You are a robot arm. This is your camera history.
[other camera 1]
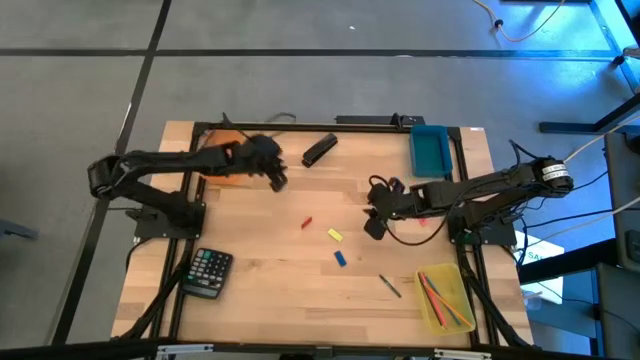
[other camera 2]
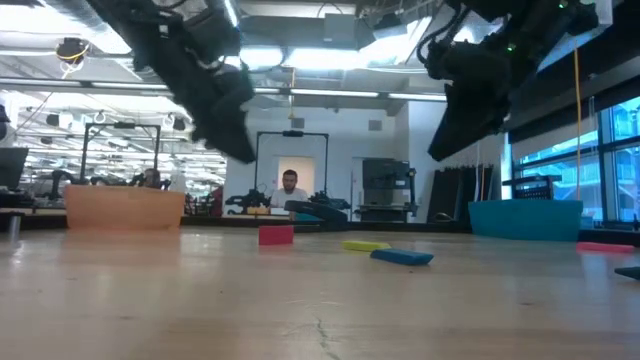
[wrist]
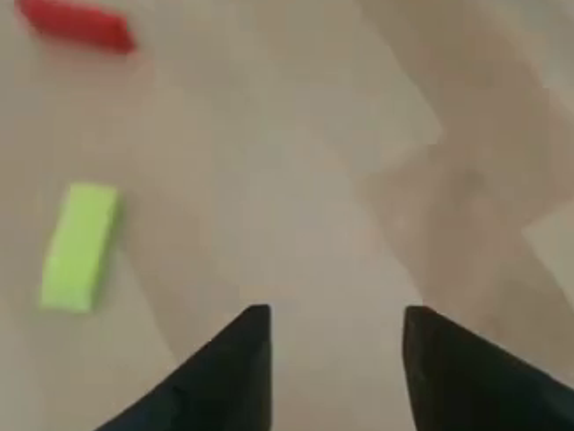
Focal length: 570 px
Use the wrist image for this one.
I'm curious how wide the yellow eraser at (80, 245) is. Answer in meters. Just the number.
0.02
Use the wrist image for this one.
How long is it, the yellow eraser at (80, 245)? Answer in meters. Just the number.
0.05
